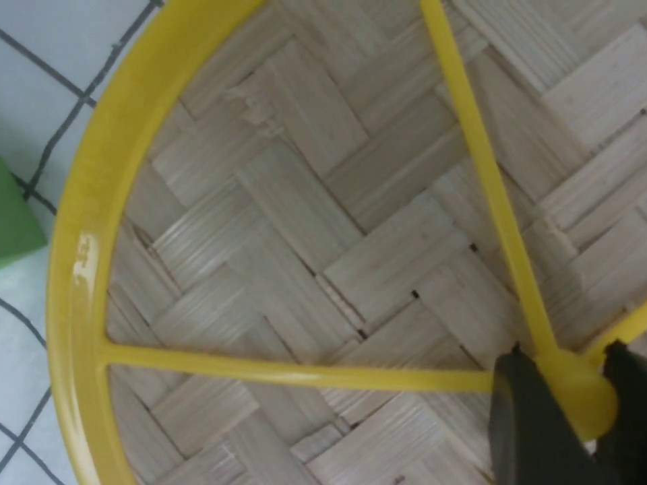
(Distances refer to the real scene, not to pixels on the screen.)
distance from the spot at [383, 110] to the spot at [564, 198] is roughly 41 millimetres
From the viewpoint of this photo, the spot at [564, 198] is 122 millimetres away.
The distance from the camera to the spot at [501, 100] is 123 millimetres.
